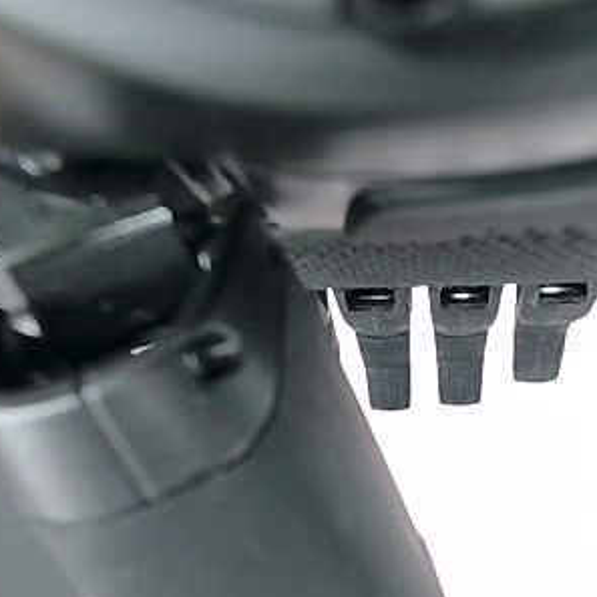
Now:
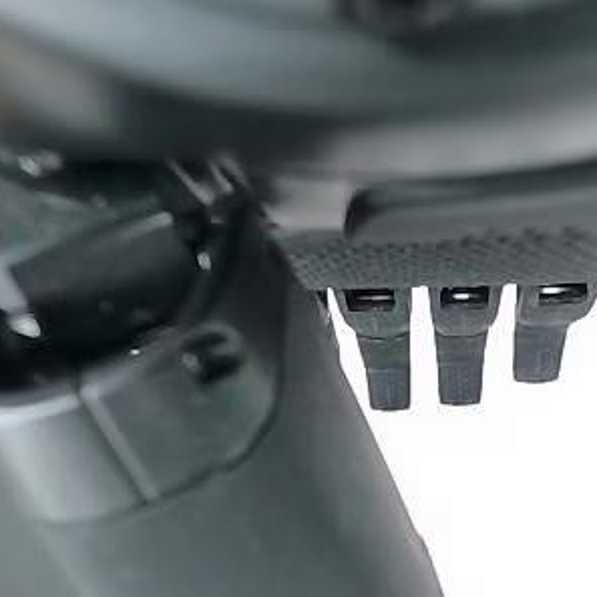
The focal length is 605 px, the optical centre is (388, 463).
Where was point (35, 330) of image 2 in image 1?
on the gripper
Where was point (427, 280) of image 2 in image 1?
on the gripper
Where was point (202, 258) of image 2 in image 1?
on the gripper
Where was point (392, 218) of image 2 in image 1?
on the gripper
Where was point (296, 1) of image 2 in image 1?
on the gripper
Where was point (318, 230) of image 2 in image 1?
on the gripper
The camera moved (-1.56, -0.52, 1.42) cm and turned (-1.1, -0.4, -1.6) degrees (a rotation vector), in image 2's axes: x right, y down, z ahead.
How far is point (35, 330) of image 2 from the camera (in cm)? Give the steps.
Same point in image 1: it moves with the camera, so can't triangulate
Depth ≈ 5.5 cm
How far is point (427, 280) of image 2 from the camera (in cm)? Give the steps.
Same point in image 1: it moves with the camera, so can't triangulate
Depth ≈ 8.2 cm
